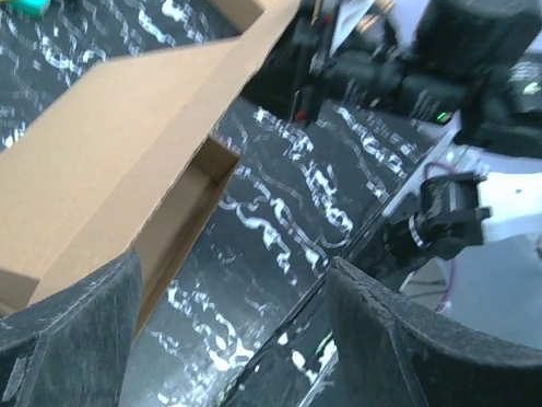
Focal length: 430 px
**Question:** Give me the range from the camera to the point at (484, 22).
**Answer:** 0.283 m

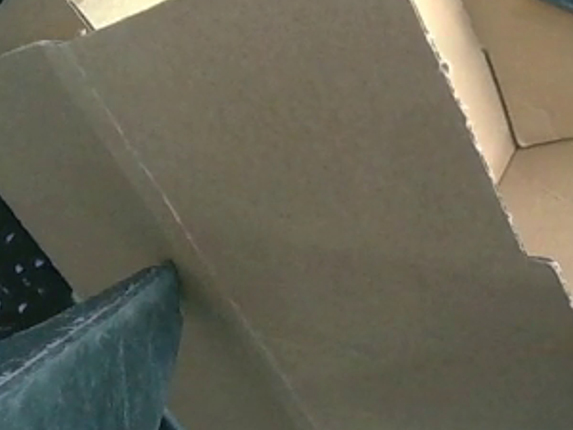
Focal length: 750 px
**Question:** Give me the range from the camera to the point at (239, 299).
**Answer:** 0.148 m

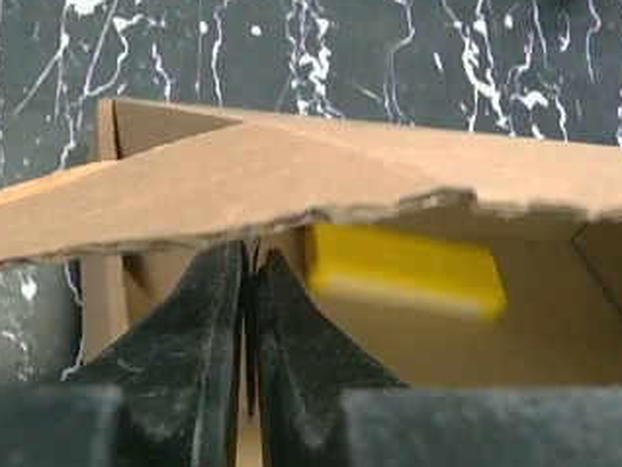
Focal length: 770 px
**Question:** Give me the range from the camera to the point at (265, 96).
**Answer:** 0.362 m

